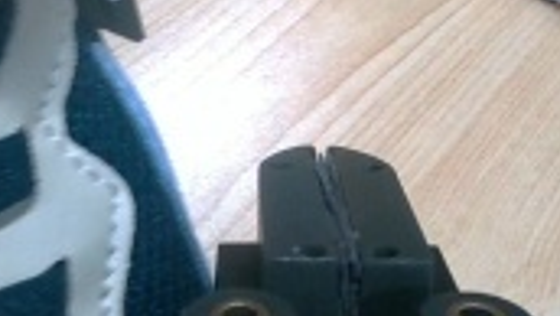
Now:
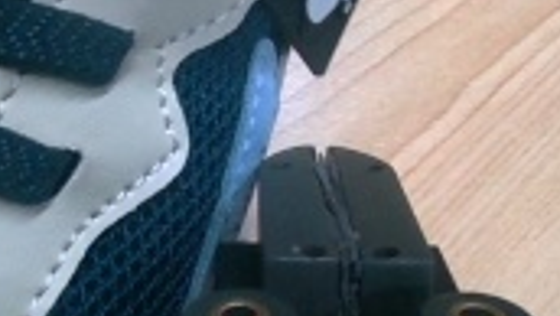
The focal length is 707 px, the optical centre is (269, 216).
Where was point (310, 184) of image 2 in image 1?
on the gripper
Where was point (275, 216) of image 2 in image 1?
on the gripper
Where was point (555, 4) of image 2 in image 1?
[357, 61]
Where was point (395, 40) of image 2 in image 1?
hidden
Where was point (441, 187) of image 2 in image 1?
hidden
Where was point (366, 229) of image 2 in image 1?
on the gripper
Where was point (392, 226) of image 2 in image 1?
on the gripper
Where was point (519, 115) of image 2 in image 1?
hidden
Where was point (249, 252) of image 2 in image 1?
on the gripper
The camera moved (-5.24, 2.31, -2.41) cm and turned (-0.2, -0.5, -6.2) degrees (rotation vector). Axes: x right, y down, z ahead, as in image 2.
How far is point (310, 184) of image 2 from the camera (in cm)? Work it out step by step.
Same point in image 1: it moves with the camera, so can't triangulate
Estimated depth ≈ 10.2 cm
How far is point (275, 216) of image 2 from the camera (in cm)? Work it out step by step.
Same point in image 1: it moves with the camera, so can't triangulate
Estimated depth ≈ 9.3 cm
